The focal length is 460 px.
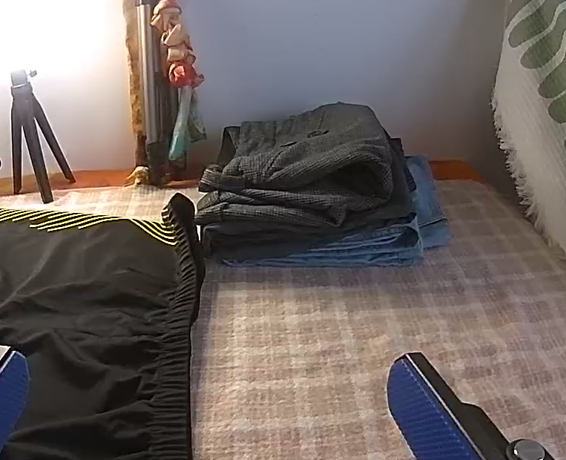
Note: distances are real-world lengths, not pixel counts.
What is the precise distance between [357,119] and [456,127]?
27.8 centimetres

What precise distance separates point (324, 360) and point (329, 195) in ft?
0.532

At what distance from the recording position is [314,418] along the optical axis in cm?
31.8

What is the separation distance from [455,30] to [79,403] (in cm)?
69.1

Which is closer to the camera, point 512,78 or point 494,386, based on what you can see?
point 494,386

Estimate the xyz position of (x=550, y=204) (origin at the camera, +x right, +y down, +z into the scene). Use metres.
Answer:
(0.362, -0.030, 0.539)

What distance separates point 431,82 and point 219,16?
0.340m

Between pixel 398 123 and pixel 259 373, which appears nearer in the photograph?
pixel 259 373

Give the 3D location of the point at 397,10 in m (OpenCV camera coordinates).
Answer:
(0.181, -0.317, 0.606)

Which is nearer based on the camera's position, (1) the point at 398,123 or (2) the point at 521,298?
(2) the point at 521,298

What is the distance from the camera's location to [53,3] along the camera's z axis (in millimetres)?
536

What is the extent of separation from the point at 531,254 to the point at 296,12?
0.447 metres

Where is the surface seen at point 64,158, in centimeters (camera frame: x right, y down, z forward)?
(-34.7, -11.5, 66.8)

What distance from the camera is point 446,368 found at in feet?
1.172

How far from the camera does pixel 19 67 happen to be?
535 millimetres

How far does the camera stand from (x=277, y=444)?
0.298m

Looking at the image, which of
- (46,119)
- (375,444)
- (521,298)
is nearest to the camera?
(375,444)

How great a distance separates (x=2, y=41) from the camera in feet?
1.662

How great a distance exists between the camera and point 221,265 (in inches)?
18.72

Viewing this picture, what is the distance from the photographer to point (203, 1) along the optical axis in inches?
22.61

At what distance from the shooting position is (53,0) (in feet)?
1.747

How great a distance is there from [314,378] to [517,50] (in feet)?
1.713

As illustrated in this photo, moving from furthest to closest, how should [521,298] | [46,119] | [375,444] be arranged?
[46,119] → [521,298] → [375,444]
